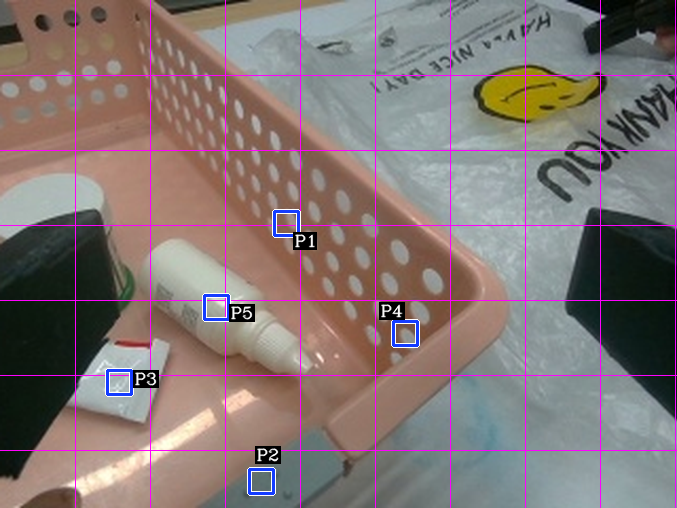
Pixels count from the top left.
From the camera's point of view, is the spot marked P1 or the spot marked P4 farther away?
spot marked P1
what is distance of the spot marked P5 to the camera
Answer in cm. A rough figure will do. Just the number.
18
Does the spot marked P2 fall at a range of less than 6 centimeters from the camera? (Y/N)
N
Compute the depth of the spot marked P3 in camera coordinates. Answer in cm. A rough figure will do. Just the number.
17
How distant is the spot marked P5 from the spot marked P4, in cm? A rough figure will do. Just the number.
7
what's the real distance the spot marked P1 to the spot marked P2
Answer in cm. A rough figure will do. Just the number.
13
